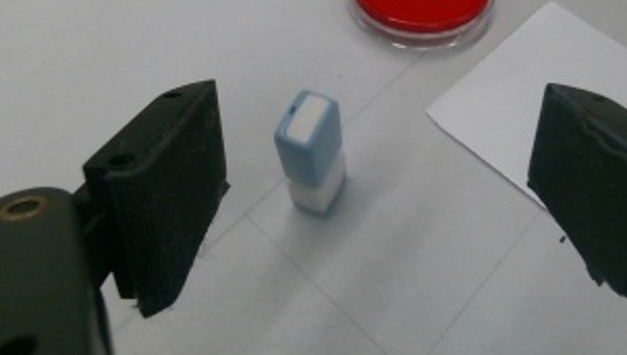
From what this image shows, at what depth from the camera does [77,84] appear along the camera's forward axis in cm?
23.9

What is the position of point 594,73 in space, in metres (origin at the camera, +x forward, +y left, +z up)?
(0.212, -0.141, 0.052)

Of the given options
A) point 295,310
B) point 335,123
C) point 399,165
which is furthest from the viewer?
point 399,165

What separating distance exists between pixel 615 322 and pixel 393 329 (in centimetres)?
8.4

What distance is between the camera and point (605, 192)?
0.266 feet

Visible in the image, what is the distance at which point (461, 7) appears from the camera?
0.730 ft

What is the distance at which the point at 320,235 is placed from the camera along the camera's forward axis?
191 mm

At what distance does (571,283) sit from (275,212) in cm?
12.4

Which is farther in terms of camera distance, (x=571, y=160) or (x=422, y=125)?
(x=422, y=125)

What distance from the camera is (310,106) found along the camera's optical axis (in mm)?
149

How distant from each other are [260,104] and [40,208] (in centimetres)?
15.4

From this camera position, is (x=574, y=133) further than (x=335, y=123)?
No

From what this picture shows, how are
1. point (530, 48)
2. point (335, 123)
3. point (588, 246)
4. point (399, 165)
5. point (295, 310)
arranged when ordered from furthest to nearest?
point (530, 48) → point (399, 165) → point (295, 310) → point (335, 123) → point (588, 246)

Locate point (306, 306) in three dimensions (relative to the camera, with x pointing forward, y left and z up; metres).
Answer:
(0.179, 0.002, -0.050)

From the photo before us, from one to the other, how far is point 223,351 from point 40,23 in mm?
212

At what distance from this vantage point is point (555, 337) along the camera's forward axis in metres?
0.165

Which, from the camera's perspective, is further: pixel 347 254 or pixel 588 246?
pixel 347 254

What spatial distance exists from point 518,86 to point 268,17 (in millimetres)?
137

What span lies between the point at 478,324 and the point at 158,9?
0.759 feet

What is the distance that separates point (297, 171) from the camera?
159 millimetres

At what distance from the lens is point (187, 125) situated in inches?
3.66

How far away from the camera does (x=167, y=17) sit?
0.254 metres

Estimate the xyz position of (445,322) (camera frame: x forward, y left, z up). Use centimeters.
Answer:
(17.1, -5.0, -5.5)
